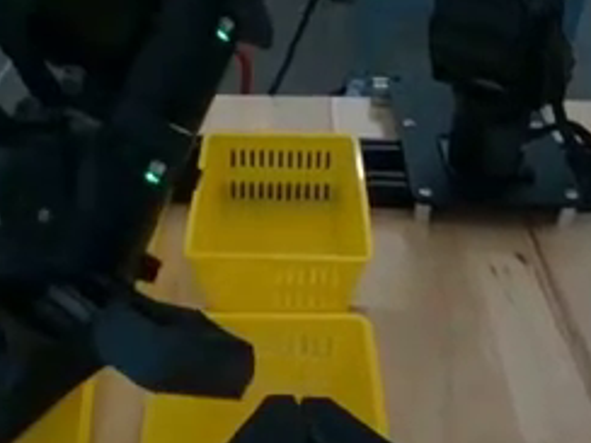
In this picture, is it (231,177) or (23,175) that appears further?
(231,177)

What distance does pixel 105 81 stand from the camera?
28.2 centimetres

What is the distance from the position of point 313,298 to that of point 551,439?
158 mm

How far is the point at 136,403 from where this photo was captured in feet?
1.442

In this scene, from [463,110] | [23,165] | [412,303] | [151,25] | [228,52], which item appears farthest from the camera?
[463,110]

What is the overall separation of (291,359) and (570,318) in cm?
19.9

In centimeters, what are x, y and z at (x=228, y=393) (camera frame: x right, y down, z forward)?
(-2.4, 6.1, 27.4)

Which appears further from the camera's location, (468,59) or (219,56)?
(468,59)

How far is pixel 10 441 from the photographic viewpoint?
1.016 feet

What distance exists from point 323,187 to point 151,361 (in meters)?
0.368

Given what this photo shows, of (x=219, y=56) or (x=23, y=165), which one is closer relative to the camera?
(x=23, y=165)

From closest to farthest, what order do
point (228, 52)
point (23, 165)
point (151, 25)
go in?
1. point (23, 165)
2. point (151, 25)
3. point (228, 52)

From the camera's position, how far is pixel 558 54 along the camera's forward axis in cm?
55.6

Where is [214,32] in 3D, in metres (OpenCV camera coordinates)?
(-0.030, -0.068, 0.292)

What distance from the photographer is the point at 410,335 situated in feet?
1.630

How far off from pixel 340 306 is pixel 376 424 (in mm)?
125

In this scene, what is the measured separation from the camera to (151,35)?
28.2 centimetres

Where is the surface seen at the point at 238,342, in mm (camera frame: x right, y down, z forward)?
(-20, 42, 271)

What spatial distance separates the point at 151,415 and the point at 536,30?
35.4 cm

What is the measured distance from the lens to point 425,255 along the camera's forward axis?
565 mm

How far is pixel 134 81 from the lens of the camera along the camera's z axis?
0.282m

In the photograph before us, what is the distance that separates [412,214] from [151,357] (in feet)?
1.280

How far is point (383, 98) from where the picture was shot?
740mm
